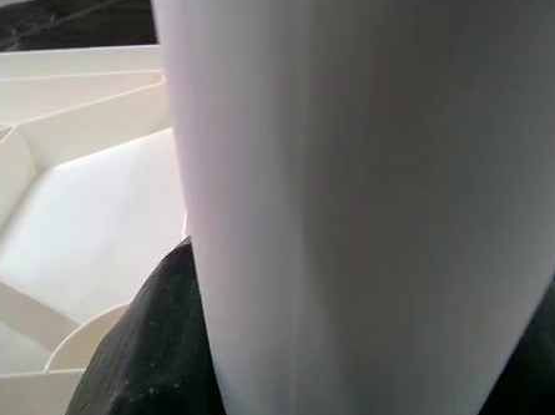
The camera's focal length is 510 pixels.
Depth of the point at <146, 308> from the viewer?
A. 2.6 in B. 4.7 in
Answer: A
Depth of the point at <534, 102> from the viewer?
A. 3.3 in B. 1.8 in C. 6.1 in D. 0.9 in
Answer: B
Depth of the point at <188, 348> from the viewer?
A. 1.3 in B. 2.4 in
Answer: B
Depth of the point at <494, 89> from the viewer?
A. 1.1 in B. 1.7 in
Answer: B
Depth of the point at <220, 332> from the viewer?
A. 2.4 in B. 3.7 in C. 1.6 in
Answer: A
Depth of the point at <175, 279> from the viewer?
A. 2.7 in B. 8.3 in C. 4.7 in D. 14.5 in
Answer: A
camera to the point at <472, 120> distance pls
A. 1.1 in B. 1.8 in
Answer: B
